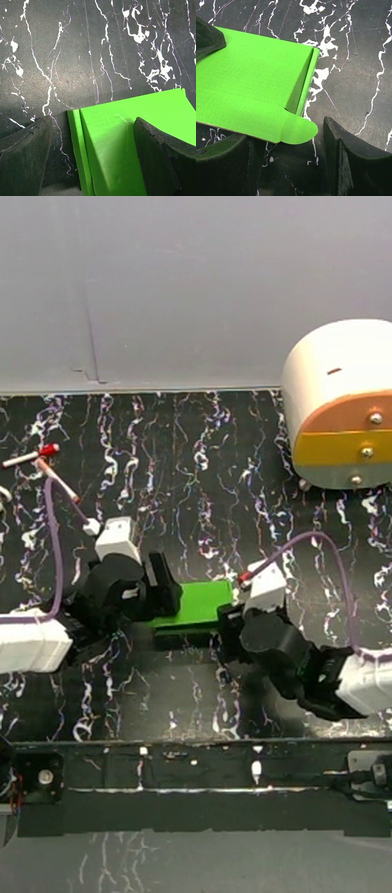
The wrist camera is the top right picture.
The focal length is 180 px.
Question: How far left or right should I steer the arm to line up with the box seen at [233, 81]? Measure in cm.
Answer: Roughly 4.4 cm left.

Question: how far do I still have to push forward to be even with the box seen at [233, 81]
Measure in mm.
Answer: Looks like 12 mm.

